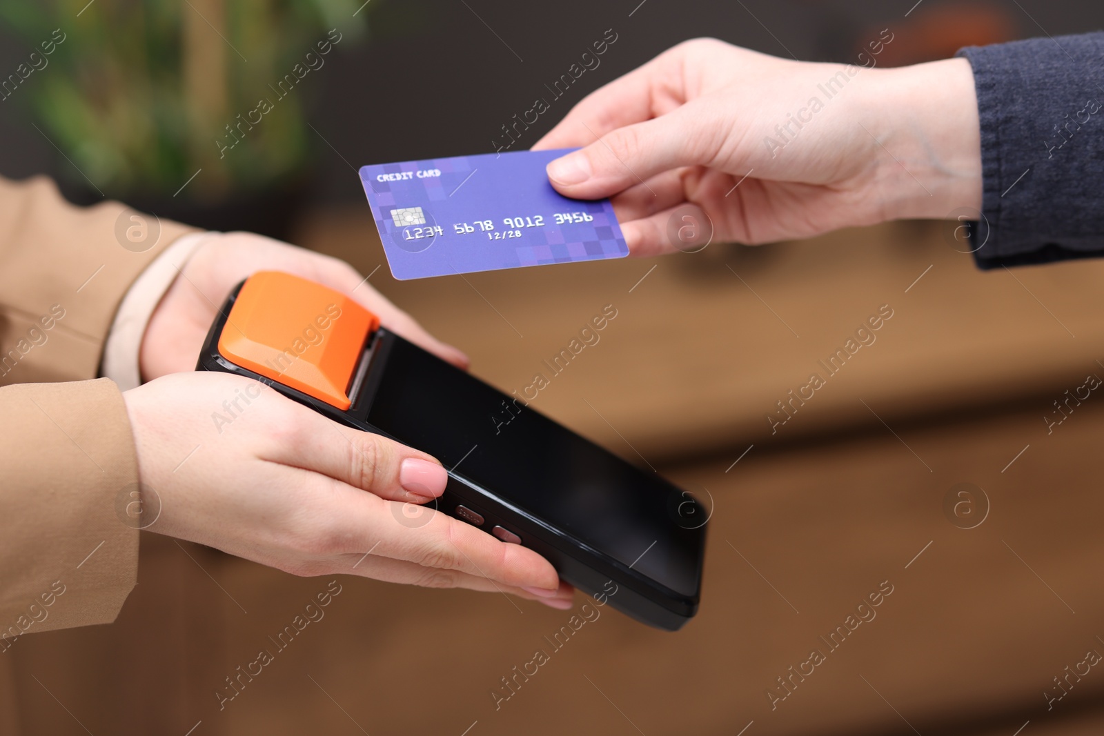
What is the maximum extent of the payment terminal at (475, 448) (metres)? 0.177
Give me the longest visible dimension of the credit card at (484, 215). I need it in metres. 0.084
